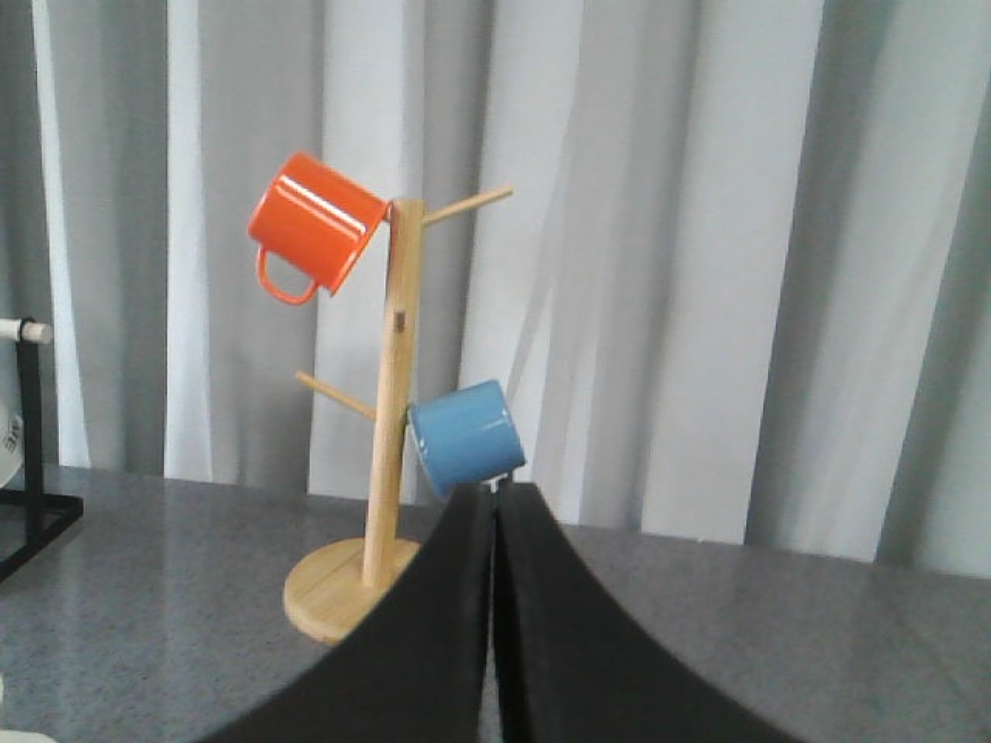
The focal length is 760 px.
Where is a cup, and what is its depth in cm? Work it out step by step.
Pixel: (315, 217)
Edge pixels: (259, 204), (354, 263)
Size in pixels = sqrt((354 - 259)**2 + (263 - 204)**2) = 112 px
Real size ~ 6.6 cm
Depth = focal length * real size / size in pixels = 760 * 6.6 / 112 = 44.8 cm
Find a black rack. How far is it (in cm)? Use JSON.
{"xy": [50, 514], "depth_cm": 62.1}
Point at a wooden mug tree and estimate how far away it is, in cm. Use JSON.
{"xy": [342, 579], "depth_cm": 56.9}
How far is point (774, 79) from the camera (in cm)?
59.6
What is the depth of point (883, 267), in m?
0.63
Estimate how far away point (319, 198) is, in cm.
47.3
